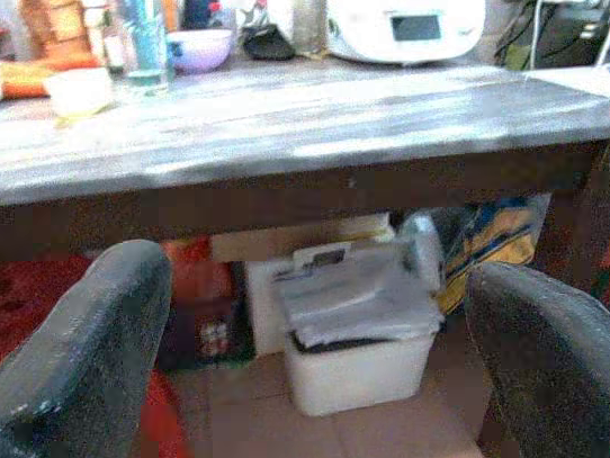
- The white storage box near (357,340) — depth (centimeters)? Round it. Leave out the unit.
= 91
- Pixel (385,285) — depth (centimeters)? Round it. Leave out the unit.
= 99
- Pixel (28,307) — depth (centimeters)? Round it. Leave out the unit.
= 66
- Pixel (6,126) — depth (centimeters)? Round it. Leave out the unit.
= 57
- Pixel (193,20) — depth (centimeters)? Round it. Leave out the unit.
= 93
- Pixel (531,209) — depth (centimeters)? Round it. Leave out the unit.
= 95
